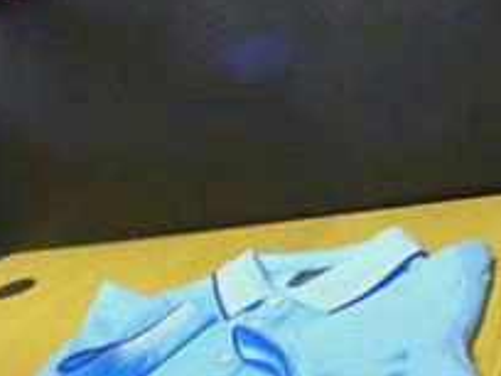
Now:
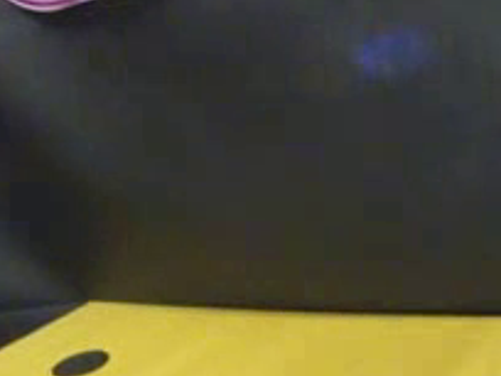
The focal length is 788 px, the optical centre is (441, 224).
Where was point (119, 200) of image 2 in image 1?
[35, 152]
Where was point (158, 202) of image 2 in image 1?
[69, 150]
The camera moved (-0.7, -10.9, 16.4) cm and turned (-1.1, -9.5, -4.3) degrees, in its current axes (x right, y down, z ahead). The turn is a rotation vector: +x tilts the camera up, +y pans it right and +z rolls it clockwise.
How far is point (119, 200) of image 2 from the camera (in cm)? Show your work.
Match in image 1: (35, 152)
Lens distortion: too large to triangulate
Depth ≈ 68.2 cm
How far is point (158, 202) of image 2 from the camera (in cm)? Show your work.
Match in image 1: (69, 150)
Lens distortion: too large to triangulate
Depth ≈ 67.0 cm
